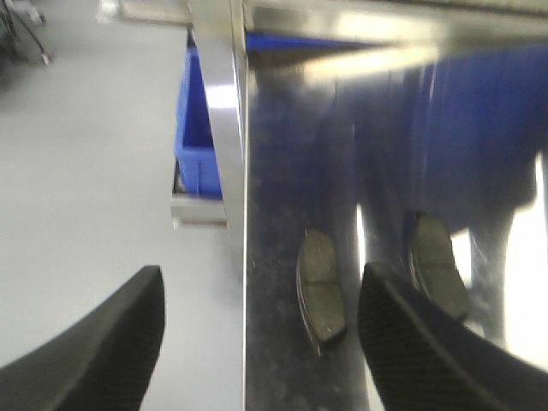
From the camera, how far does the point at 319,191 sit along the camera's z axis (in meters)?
0.43

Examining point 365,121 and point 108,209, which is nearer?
point 365,121

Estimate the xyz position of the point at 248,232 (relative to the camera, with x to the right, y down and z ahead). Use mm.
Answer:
(-14, 43, 399)

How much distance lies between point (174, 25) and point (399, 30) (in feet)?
0.99

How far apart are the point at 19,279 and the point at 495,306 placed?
1.26 meters

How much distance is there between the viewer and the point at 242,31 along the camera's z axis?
0.55m

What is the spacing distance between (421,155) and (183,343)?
0.89 meters

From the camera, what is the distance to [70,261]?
126.4cm

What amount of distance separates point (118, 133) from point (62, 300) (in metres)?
0.65

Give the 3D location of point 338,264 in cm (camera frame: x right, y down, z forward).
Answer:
(6.6, 6.9, 37.6)

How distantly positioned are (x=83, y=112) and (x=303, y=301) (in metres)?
1.55

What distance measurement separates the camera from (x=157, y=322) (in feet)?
0.36

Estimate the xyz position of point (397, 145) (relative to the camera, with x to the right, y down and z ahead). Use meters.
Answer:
(0.146, -0.045, 0.465)

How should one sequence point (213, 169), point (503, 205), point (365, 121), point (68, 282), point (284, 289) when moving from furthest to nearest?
point (68, 282)
point (213, 169)
point (365, 121)
point (503, 205)
point (284, 289)

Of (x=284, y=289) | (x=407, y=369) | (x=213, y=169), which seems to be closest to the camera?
(x=407, y=369)

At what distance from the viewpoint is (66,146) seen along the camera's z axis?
1545 mm

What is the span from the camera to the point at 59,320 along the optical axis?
115.7cm

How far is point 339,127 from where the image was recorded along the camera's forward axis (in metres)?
0.48

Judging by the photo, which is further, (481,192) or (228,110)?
(228,110)

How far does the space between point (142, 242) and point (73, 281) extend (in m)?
0.22

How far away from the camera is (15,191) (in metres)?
1.42

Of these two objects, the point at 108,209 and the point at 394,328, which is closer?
the point at 394,328

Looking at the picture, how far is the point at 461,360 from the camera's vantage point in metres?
0.07
